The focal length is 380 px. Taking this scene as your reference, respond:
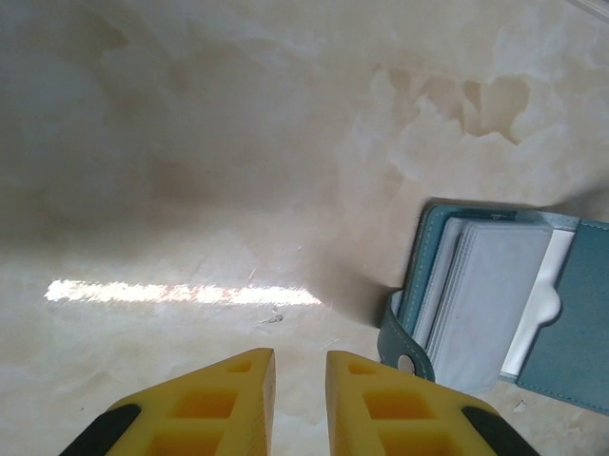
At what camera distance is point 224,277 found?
134 mm

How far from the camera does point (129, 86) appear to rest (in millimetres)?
103

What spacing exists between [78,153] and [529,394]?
1.000 ft

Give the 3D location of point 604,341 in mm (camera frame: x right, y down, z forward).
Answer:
(163, 59, 197)

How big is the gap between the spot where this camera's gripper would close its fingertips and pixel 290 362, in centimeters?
7.1

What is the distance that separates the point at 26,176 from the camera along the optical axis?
10.0cm

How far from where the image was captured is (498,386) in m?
0.24

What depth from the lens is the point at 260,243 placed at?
136 millimetres

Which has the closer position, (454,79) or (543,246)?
(454,79)

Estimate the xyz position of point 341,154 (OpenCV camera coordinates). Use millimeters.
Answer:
(16, -28, 136)

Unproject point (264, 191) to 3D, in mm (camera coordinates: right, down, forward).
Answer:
(-12, -14, 129)

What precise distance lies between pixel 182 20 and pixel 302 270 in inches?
3.63

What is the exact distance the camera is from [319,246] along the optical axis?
5.76 inches

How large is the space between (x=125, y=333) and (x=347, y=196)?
93 millimetres

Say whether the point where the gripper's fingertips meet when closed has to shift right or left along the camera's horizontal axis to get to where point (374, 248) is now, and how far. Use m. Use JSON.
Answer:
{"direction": "right", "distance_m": 0.031}

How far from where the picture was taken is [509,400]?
0.25 metres

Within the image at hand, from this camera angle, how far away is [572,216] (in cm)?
20.8

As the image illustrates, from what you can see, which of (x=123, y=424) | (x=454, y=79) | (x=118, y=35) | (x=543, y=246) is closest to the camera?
(x=123, y=424)

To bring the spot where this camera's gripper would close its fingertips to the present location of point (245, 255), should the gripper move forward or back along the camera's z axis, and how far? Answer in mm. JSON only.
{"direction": "forward", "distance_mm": 41}

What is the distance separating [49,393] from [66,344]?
0.063ft

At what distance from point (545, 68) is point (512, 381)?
17.3 centimetres

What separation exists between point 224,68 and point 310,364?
12.4cm

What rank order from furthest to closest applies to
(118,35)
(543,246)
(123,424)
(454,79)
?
1. (543,246)
2. (454,79)
3. (118,35)
4. (123,424)

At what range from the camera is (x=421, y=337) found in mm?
177

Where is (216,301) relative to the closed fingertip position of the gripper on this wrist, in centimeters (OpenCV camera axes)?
(-3.1, -0.9, 4.3)

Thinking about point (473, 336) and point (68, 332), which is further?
point (473, 336)

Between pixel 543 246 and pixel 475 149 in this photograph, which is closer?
pixel 475 149
